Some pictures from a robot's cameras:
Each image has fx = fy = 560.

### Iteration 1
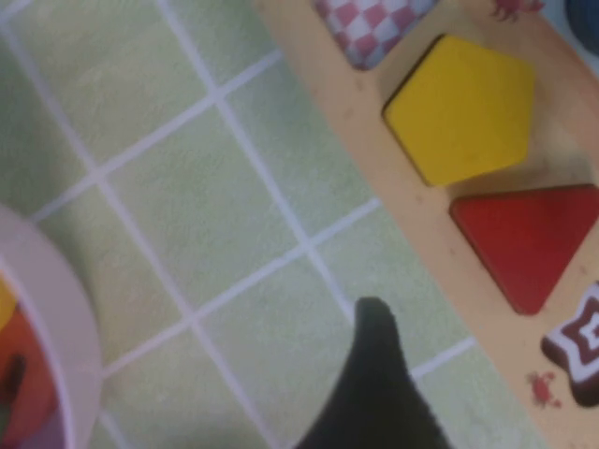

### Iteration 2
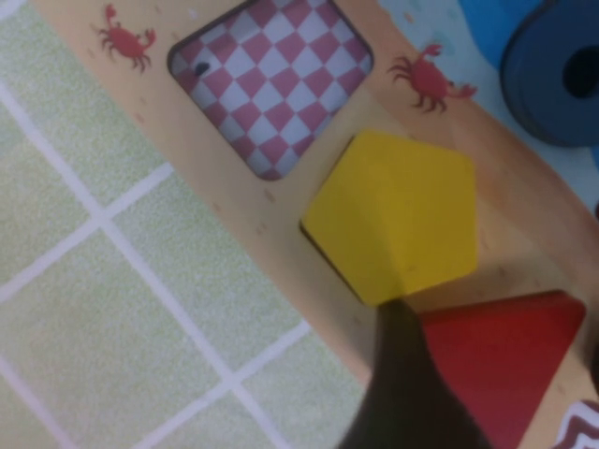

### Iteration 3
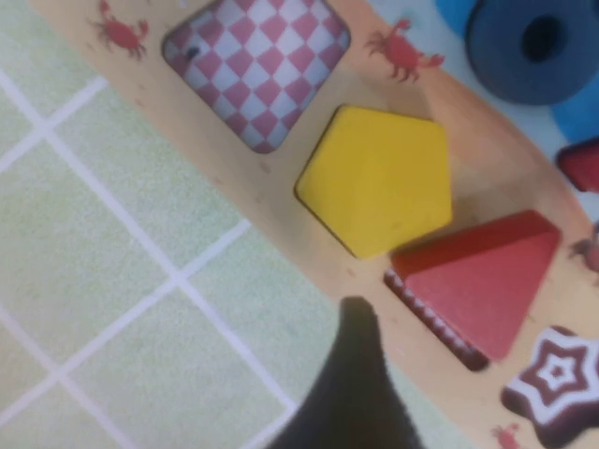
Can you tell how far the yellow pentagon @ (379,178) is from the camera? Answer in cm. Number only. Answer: 13

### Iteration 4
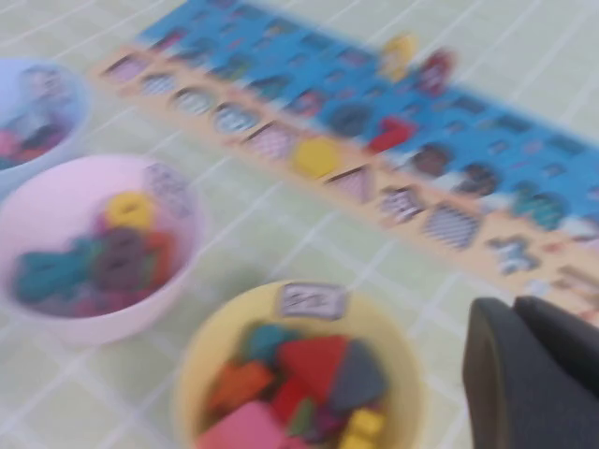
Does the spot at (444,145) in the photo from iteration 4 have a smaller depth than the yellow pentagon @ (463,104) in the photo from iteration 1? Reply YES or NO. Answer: NO.
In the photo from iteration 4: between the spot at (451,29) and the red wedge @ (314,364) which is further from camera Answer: spot at (451,29)
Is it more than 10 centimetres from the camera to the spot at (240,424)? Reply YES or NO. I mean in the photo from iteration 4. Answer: YES.
